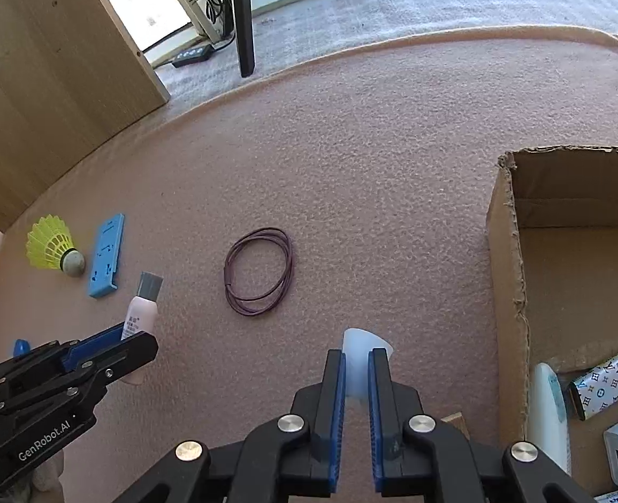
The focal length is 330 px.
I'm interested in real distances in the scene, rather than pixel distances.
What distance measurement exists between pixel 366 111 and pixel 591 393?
0.739 feet

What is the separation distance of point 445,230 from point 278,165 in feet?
0.405

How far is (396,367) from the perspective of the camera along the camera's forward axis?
0.155 metres

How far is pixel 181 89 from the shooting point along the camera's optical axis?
339 millimetres

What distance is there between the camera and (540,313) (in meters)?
0.131

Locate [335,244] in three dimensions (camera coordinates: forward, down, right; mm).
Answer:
(192, -4, 15)

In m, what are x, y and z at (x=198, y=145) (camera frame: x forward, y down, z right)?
(0.273, -0.094, -0.100)

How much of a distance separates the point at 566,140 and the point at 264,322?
23.0 centimetres

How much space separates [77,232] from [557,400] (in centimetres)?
43.5

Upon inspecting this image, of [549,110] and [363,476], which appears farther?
[549,110]

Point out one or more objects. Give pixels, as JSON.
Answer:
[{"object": "cardboard box", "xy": [507, 277]}]

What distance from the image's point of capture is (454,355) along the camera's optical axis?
0.146 metres

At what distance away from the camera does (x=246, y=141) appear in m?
0.252

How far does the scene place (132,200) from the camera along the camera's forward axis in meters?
0.284

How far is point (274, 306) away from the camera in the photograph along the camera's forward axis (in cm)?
19.0

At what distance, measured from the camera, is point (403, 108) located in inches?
8.36

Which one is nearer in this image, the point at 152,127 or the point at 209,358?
the point at 209,358

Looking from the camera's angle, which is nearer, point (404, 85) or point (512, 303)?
point (512, 303)
